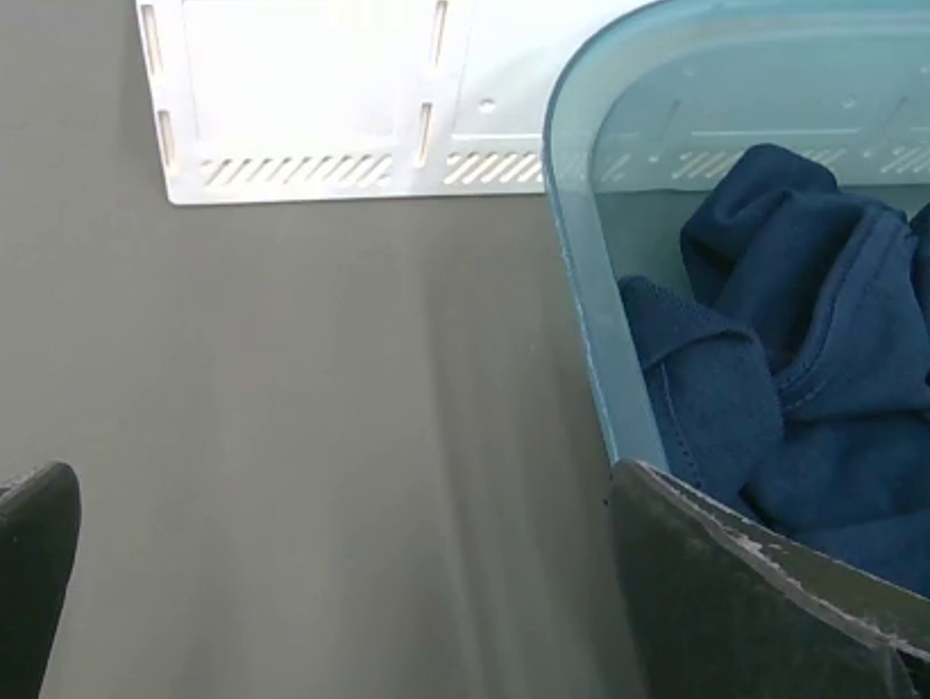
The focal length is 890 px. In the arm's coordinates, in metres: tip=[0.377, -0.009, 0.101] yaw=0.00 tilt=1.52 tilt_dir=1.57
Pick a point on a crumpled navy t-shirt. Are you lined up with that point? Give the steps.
Crumpled navy t-shirt: at (865, 405)
Where the gripper would land if lowered straight down: (329, 654)
Offset right in the image: about 0.126 m
Offset up in the image: about 0.044 m
Image right, in the arm's axes = (cos(yaw), sin(yaw)) = (cos(0.00), sin(0.00)) = (1.000, 0.000)
Image up, in the arm's axes = (-sin(yaw), cos(yaw)) = (0.000, 1.000)
Move = offset right * image right + offset up * image up = 0.126 * (1.000, 0.000) + 0.044 * (0.000, 1.000) = (0.126, 0.044) m
New position = tip + move = (0.377, -0.009) + (0.126, 0.044) = (0.503, 0.035) m
Length of the move = sqrt(0.126^2 + 0.044^2) = 0.133 m
Lined up (within 0.02 m)? 0.133 >= 0.02, so no
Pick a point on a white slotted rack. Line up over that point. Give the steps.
White slotted rack: at (320, 60)
Where the gripper would land if lowered straight down: (329, 654)
Offset right in the image: about -0.007 m
Offset up in the image: about 0.150 m
Image right, in the arm's axes = (cos(yaw), sin(yaw)) = (cos(0.00), sin(0.00)) = (1.000, 0.000)
Image up, in the arm's axes = (-sin(yaw), cos(yaw)) = (0.000, 1.000)
Move = offset right * image right + offset up * image up = -0.007 * (1.000, 0.000) + 0.150 * (0.000, 1.000) = (-0.007, 0.150) m
New position = tip + move = (0.377, -0.009) + (-0.007, 0.150) = (0.370, 0.141) m
Length of the move = sqrt((-0.007)^2 + 0.150^2) = 0.150 m
Lined up before the move (within 0.02 m)? 0.150 >= 0.02, so no
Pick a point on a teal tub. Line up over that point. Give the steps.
Teal tub: at (706, 60)
Where the gripper would land if lowered straight down: (329, 654)
Offset right in the image: about 0.104 m
Offset up in the image: about 0.150 m
Image right, in the arm's axes = (cos(yaw), sin(yaw)) = (cos(0.00), sin(0.00)) = (1.000, 0.000)
Image up, in the arm's axes = (-sin(yaw), cos(yaw)) = (0.000, 1.000)
Move = offset right * image right + offset up * image up = 0.104 * (1.000, 0.000) + 0.150 * (0.000, 1.000) = (0.104, 0.150) m
New position = tip + move = (0.377, -0.009) + (0.104, 0.150) = (0.481, 0.141) m
Length of the move = sqrt(0.104^2 + 0.150^2) = 0.183 m
Lined up before the move (within 0.02 m)? 0.183 >= 0.02, so no
